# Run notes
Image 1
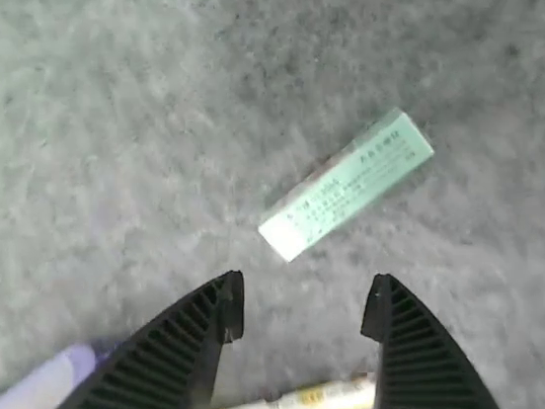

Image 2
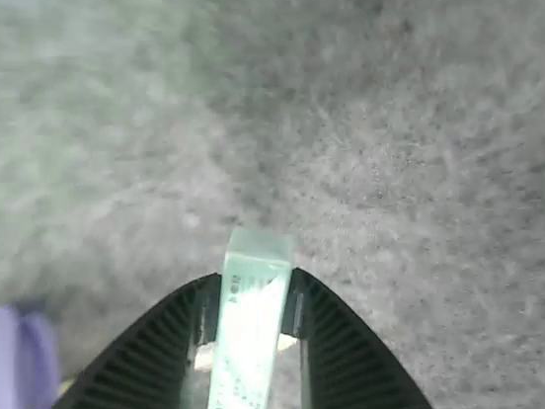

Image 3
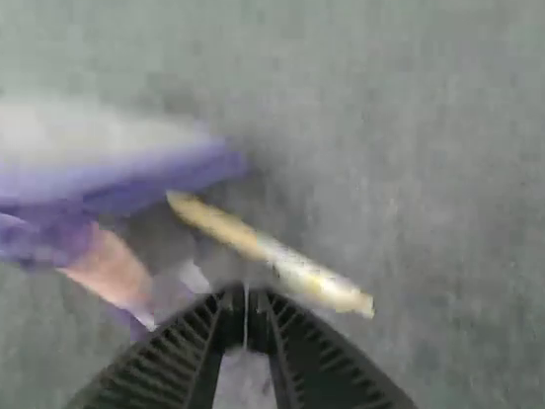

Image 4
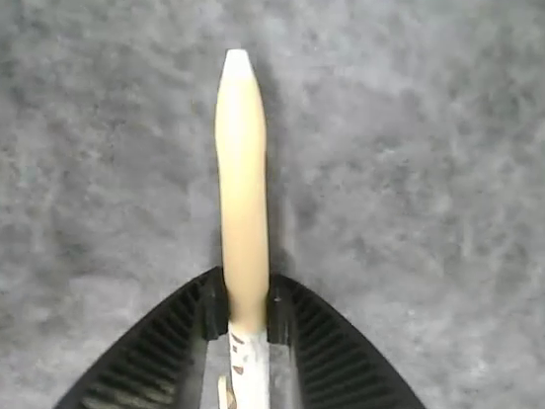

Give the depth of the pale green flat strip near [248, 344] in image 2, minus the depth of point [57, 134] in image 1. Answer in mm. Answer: -51 mm.
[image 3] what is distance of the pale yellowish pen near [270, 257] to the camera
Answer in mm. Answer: 276 mm.
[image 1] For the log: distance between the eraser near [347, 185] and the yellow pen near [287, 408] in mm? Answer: 93 mm.
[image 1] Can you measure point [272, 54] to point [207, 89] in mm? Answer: 25 mm.
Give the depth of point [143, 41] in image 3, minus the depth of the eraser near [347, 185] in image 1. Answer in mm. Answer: 194 mm.
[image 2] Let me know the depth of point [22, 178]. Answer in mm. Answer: 173 mm.
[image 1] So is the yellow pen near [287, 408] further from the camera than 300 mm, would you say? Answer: No.
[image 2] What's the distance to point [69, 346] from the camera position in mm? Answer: 206 mm.
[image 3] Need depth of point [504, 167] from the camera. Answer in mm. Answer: 298 mm.
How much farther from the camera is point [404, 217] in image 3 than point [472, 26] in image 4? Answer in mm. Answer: 190 mm.
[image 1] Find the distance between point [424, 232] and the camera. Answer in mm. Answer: 157 mm.
